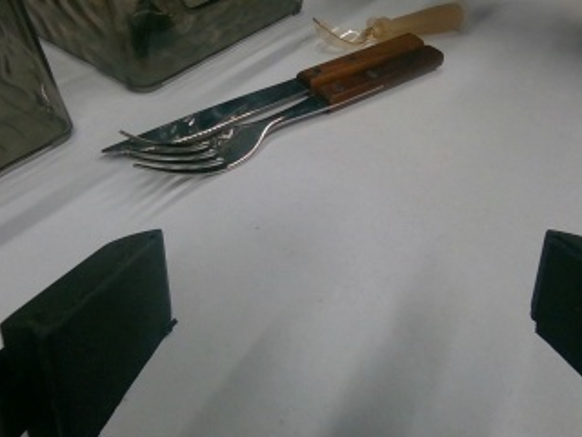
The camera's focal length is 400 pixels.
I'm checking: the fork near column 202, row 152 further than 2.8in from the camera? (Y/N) Y.
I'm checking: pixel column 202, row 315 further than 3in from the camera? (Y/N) Y.
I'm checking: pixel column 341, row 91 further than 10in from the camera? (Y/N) N.
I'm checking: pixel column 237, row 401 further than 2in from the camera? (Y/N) Y.
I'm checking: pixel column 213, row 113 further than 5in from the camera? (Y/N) Y.
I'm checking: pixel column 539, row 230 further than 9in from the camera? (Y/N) N.
